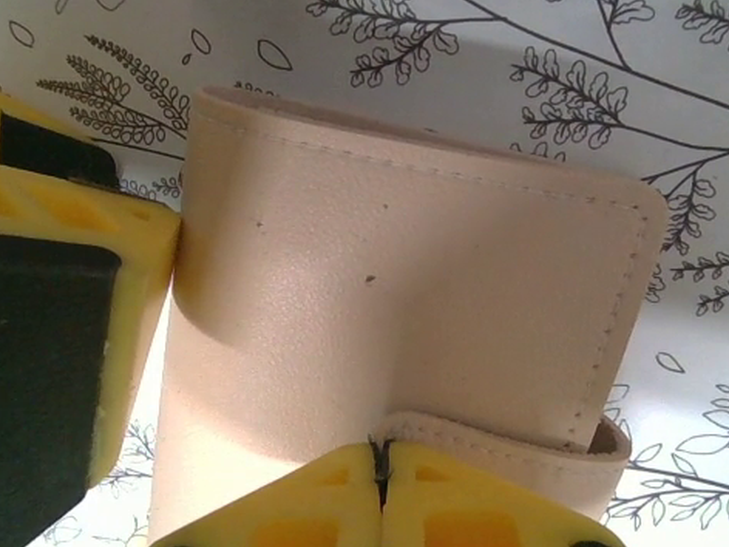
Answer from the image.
Operator: So how far away from us is pixel <243, 263> in this picture? Answer in millimeters.
Robot: about 90 millimeters
Operator: what is distance between pixel <48, 453> and pixel <115, 305>
Answer in millimeters.
Robot: about 20 millimeters
Operator: Checking: how far is pixel <48, 453> from my camera right now? Answer in millimeters.
Robot: about 70 millimeters
Operator: How do pixel <220, 79> and pixel <115, 305> compare, which is closer to the camera?
Robot: pixel <115, 305>
Operator: Out of pixel <155, 105> and pixel <504, 204>, which is closer in?
Robot: pixel <504, 204>
Operator: Estimate the distance between the camera and pixel <417, 31>. Answer in millimeters.
Robot: about 95 millimeters
